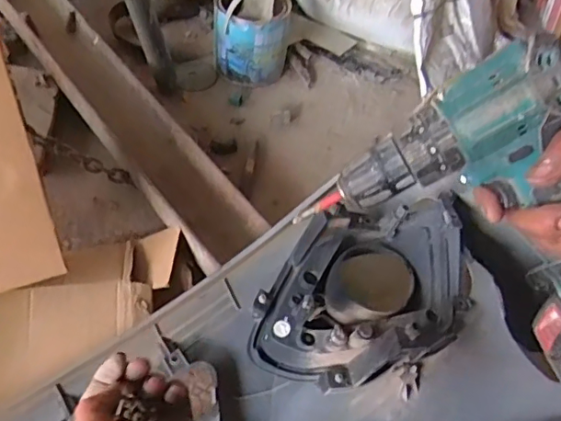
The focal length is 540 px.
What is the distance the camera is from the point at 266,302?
0.689 m

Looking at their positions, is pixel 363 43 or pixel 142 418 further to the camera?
pixel 363 43

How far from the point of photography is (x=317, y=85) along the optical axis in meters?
1.195

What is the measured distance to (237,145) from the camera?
42.13 inches

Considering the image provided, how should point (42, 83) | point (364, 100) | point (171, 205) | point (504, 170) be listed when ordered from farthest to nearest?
point (364, 100) > point (42, 83) > point (171, 205) > point (504, 170)

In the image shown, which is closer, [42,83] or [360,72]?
[42,83]

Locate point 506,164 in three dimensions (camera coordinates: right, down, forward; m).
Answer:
(0.143, -0.029, 0.342)

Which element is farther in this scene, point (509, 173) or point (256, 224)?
point (256, 224)

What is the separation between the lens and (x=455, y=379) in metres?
0.635

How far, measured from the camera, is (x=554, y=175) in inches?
12.51

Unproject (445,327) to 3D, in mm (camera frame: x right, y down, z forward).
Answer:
(187, 133, 615)

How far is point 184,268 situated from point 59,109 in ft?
1.488

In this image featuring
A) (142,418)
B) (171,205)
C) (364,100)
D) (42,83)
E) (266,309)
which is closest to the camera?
(142,418)

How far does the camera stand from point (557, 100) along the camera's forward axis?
32.0cm

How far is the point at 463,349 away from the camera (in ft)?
2.110

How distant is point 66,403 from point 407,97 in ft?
2.986

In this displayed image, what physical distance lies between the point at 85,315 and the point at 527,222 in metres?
0.636

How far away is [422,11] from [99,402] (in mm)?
1017

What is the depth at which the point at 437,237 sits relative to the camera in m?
0.666

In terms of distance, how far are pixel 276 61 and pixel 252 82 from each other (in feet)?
0.224

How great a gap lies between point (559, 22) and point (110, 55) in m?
1.007

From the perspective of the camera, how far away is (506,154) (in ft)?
1.126

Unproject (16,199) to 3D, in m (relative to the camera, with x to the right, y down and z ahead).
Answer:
(-0.351, -0.015, 0.719)
